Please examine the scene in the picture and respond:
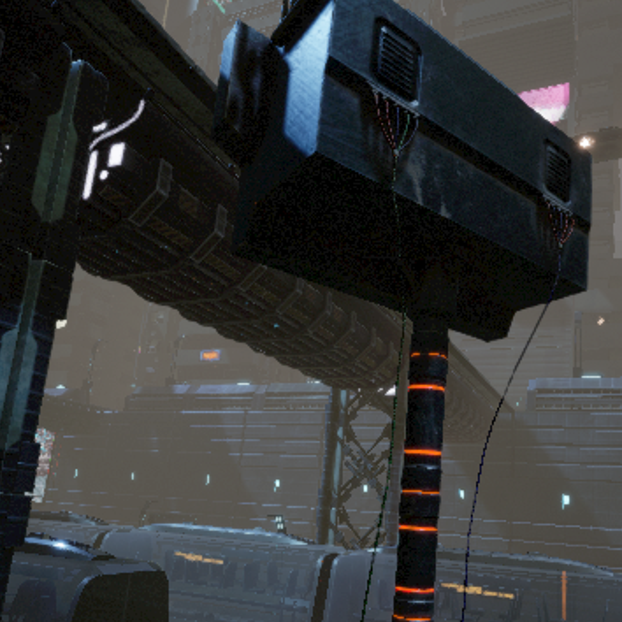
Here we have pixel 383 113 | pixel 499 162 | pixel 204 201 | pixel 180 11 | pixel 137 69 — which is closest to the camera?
pixel 383 113

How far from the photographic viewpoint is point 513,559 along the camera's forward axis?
12.7m

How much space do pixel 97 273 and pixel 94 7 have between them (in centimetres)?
471

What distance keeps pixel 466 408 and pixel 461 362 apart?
408 centimetres

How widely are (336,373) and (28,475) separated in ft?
35.3

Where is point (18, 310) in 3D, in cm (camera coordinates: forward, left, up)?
(780, 355, -9)

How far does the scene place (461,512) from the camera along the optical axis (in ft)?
95.8

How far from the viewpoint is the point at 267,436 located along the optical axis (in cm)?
3699

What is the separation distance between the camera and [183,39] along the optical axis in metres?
85.0

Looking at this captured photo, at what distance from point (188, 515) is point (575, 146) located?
37080 mm

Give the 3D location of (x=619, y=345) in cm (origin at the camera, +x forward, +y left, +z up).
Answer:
(4065, -2399, -261)

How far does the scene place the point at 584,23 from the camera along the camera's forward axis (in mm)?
52295

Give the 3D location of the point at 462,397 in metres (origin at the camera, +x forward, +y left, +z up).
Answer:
(24.46, -6.92, -3.99)

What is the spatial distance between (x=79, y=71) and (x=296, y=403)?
29849mm

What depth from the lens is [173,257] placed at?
10.7 m

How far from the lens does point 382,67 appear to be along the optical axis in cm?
365

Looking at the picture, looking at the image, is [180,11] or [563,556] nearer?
[563,556]

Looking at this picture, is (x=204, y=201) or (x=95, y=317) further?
(x=95, y=317)

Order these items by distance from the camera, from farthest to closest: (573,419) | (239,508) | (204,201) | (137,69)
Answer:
(239,508) → (573,419) → (204,201) → (137,69)

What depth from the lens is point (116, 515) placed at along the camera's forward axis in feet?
135

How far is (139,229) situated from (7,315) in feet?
9.12

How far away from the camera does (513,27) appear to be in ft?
158
